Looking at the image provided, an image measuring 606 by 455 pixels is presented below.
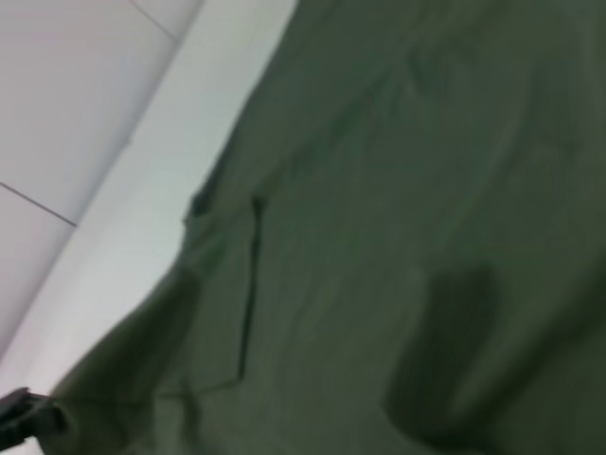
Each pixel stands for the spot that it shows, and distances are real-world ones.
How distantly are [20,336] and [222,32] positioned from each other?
0.555 m

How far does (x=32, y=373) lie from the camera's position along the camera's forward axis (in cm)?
73.9

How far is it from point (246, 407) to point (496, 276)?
0.689ft

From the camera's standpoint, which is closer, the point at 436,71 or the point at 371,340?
the point at 371,340

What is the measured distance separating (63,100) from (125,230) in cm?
30.7

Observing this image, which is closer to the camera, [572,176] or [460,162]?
[572,176]

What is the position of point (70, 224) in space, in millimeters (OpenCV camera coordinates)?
(-386, -9, 939)

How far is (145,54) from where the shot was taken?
103.3cm

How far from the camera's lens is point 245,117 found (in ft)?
2.201

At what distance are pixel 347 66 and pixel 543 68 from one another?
228 millimetres

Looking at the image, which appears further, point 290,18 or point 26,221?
point 26,221

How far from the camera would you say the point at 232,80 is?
2.556 feet

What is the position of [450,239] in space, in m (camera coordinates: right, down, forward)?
(0.087, 0.006, 0.351)

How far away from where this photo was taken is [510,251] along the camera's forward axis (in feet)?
1.035

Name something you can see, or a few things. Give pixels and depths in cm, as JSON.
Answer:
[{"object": "shirt", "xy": [425, 189], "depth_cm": 39.0}]

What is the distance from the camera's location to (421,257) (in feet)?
1.182

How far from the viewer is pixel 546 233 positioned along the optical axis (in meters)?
0.305

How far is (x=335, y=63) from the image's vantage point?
1.923 ft
